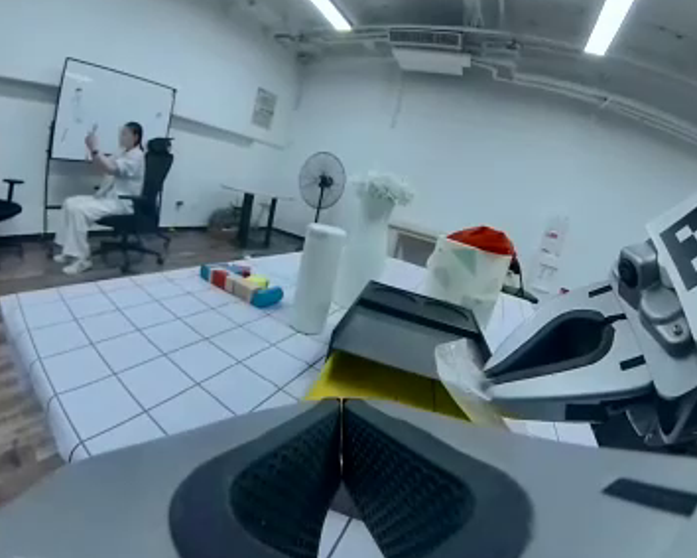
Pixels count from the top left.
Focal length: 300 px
[request] Measure the straight-line distance from the spot at pixel <217, 56> to the point near <467, 365>. Use m. Leave out the unit.
[reply] 4.27
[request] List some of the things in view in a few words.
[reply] Gripper, table, fan, whiteboard, chair, seated person, colourful blocks.
[request] The spot at pixel <420, 318> and the spot at pixel <365, 62>: how much farther off is the second one in m? Leave out the unit.
[reply] 3.48
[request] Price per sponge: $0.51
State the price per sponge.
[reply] $0.51 per sponge
[request] Is the spot at pixel <384, 529> more in the foreground than the point near <467, 365>? Write 1 for yes and 0 for no.
[reply] 1
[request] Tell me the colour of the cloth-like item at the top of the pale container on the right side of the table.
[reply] It is red.
[request] How far apart, point to point, are the spot at pixel <227, 75> and the spot at pixel <384, 529> in m? Leave out the unit.
[reply] 4.40
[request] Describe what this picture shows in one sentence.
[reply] A robot gripper is in front of a table with a grid-patterned cover holding several objects, while a person sits in an office chair near a whiteboard in the background.
